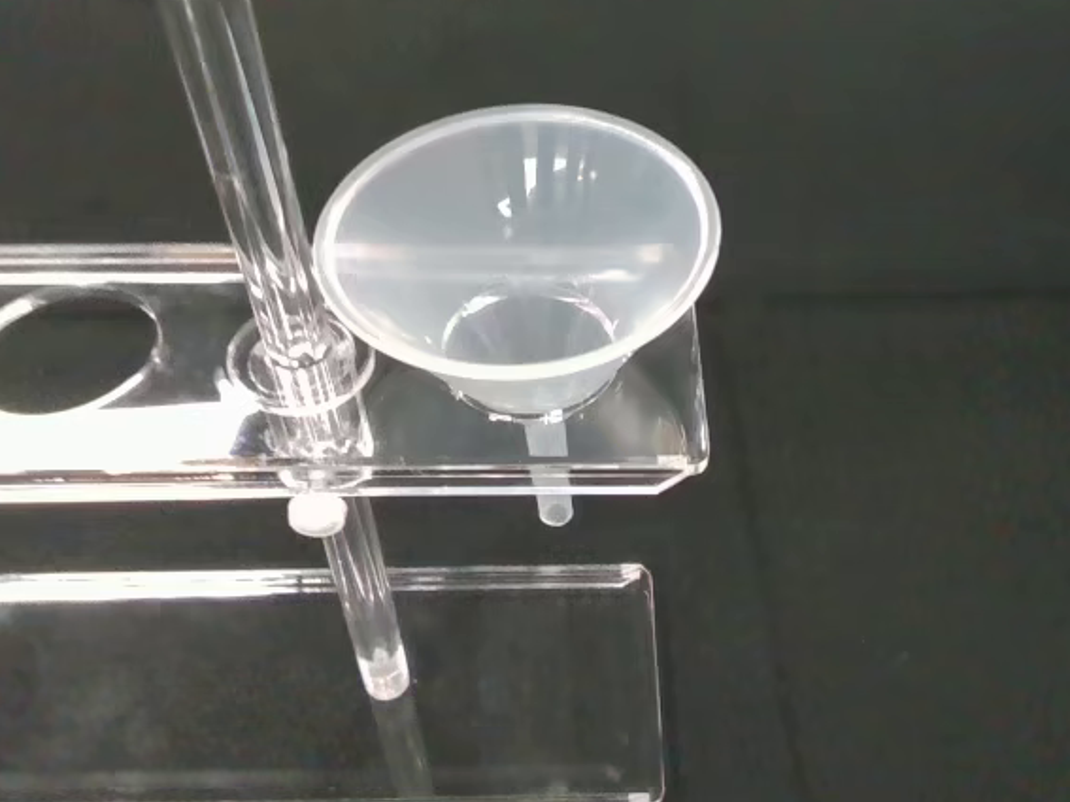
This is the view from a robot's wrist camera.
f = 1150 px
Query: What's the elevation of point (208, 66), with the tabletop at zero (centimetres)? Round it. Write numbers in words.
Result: twenty-seven centimetres
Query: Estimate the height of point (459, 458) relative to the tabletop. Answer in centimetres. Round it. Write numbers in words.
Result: eighteen centimetres
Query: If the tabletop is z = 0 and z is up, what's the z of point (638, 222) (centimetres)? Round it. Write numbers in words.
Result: twenty-one centimetres
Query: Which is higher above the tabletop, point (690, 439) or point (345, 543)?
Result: point (690, 439)
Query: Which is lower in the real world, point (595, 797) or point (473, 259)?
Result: point (595, 797)
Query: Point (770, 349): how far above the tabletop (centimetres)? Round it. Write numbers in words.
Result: zero centimetres
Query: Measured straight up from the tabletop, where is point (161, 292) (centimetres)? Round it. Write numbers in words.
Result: eighteen centimetres
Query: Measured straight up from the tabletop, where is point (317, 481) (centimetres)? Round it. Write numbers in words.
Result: eighteen centimetres
